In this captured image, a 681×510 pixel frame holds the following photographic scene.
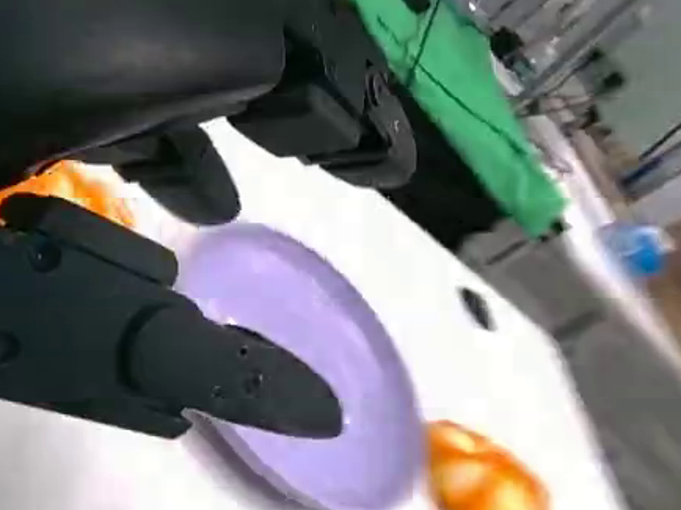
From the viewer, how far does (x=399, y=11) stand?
0.916 meters

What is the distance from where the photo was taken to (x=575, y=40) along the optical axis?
141.8cm

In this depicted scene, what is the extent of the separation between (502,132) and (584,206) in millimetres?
515

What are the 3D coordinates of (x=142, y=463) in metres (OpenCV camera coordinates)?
(-0.089, 0.095, 0.273)

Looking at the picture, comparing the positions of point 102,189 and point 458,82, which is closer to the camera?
point 102,189

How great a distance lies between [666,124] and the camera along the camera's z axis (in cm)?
117.3

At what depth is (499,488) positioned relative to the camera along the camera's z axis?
0.416 m

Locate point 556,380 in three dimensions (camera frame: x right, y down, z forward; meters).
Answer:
(0.260, 0.153, 0.769)

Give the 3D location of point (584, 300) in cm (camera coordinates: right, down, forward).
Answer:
(44.9, 8.4, 117.4)

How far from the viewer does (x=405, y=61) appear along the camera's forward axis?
0.802 meters

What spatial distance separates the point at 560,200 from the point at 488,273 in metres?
0.165

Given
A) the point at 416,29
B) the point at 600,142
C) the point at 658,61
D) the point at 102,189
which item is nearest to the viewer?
the point at 102,189

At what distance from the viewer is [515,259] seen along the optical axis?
1064 millimetres

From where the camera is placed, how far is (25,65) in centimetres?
5.8

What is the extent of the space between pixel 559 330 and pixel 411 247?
2.129 ft

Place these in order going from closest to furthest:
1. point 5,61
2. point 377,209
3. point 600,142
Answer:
point 5,61
point 377,209
point 600,142

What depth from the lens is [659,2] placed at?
1307mm

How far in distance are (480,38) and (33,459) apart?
56.99 inches

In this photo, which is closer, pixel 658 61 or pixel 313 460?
pixel 313 460

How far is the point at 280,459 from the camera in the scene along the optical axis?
33.0 centimetres

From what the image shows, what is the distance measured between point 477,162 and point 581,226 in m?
0.388

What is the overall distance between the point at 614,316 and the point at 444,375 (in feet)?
2.488

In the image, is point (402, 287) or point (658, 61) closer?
point (402, 287)
